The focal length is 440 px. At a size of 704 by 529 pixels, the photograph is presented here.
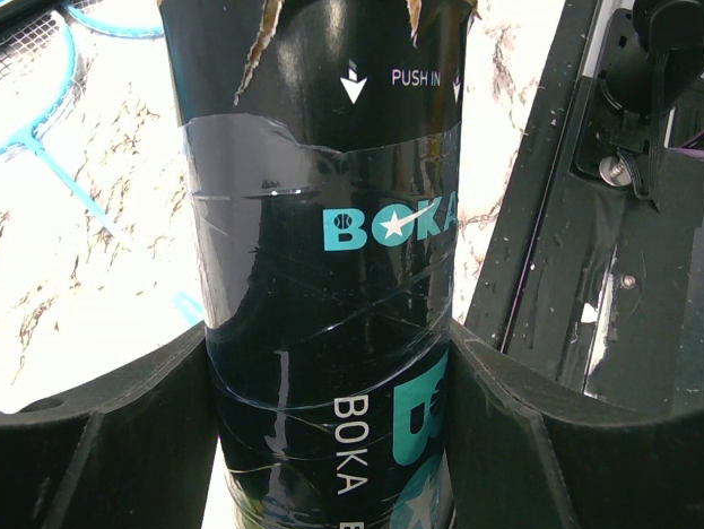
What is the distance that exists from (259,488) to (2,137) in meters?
0.431

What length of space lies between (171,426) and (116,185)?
1.106 feet

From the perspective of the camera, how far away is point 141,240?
35.6 cm

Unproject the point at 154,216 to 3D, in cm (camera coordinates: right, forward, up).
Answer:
(-16.3, 36.3, 3.9)

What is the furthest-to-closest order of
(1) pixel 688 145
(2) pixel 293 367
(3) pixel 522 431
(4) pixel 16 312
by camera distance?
(1) pixel 688 145 → (4) pixel 16 312 → (2) pixel 293 367 → (3) pixel 522 431

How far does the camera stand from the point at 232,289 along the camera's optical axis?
0.089 meters

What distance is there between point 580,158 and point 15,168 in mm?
486

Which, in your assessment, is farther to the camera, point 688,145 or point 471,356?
point 688,145

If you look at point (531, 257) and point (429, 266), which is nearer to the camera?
point (429, 266)

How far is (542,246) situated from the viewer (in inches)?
14.29

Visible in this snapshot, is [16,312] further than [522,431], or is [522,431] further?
[16,312]

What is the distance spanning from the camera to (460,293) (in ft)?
1.137

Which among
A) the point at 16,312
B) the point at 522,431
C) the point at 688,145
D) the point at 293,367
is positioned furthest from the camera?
the point at 688,145

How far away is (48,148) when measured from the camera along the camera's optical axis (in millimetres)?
382

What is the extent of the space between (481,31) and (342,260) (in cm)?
44.0

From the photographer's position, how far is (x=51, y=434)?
0.056 metres

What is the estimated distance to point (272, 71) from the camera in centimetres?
7.3

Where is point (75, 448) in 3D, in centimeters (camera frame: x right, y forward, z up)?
(-3.8, 6.1, -2.5)

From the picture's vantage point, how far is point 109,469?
6.9 centimetres

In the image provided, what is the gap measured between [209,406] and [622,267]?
352mm

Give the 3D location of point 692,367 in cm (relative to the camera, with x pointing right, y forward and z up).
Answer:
(25.6, 32.9, -7.8)

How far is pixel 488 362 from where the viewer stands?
3.90 inches

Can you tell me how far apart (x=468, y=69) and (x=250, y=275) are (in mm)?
404
